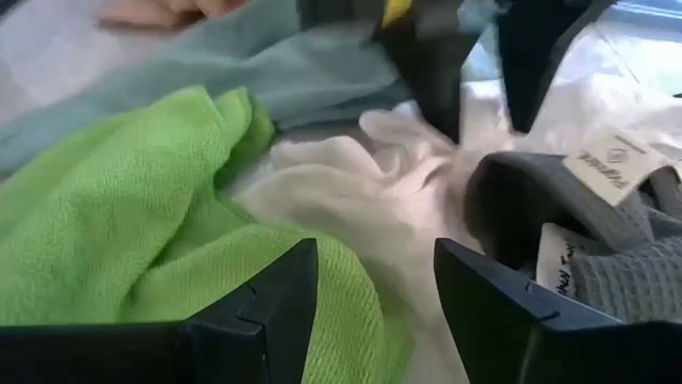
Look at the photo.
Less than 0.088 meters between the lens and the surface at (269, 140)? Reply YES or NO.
NO
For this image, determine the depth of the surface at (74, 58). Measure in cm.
It's roughly 24.5 centimeters from the lens.
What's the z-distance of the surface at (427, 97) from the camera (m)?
Looks like 0.164 meters.
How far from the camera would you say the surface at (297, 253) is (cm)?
Approximately 9.1 centimeters.
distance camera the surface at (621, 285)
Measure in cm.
That's 11.1 centimeters.
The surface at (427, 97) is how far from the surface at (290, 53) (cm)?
About 12.2 centimeters apart.
